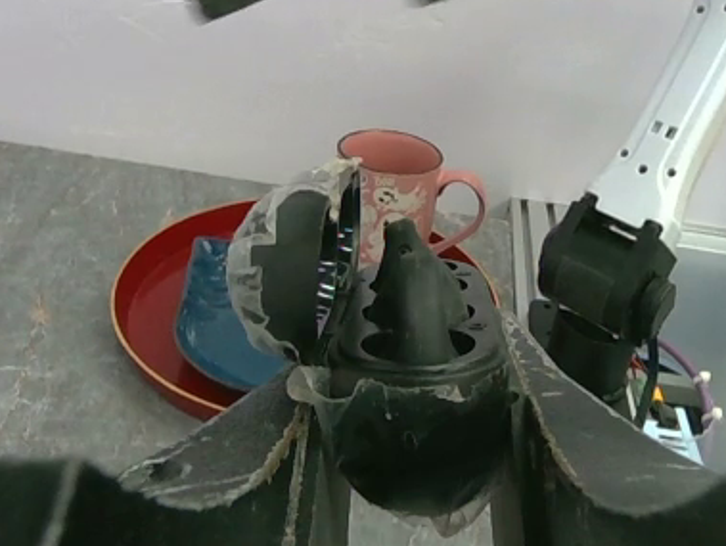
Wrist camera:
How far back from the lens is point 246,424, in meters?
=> Approx. 0.094 meters
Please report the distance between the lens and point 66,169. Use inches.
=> Approx. 31.0 inches
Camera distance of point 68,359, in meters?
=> Approx. 0.554 meters
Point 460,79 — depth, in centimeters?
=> Approx. 76.3 centimeters
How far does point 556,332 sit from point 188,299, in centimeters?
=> Approx. 26.9 centimeters
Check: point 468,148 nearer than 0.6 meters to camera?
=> Nope
